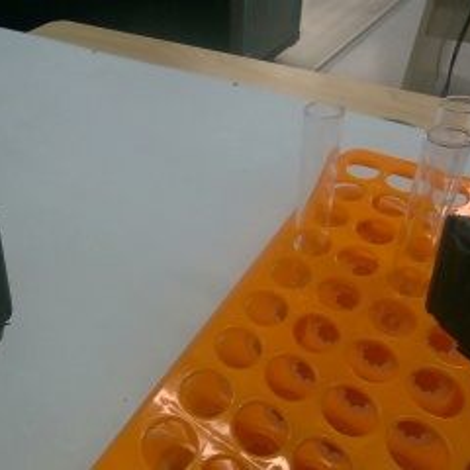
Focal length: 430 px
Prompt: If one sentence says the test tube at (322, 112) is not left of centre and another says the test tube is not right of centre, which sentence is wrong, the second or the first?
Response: The second.

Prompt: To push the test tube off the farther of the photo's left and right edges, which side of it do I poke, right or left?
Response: Right.

